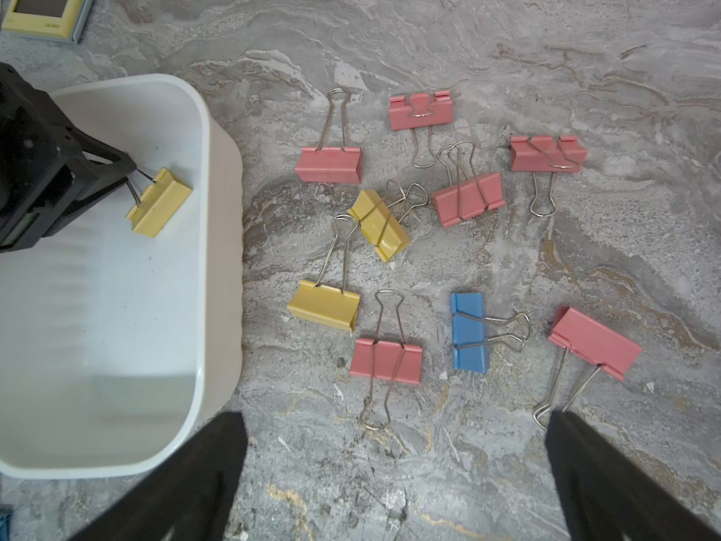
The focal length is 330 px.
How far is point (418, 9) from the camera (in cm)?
30.0
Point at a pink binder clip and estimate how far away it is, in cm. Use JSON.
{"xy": [333, 163], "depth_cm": 26.7}
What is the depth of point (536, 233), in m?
0.26
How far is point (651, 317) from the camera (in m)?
0.24
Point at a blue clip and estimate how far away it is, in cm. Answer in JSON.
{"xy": [472, 360], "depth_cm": 23.4}
